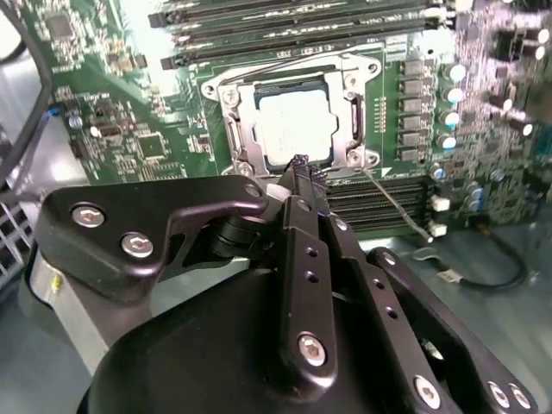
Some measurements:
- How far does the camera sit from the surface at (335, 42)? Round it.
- 18 centimeters
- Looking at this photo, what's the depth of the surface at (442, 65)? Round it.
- 19 centimeters
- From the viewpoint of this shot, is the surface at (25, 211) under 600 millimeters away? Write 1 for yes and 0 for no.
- 1
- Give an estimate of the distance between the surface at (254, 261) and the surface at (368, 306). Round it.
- 4 centimeters
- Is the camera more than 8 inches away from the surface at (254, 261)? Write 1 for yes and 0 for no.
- 0
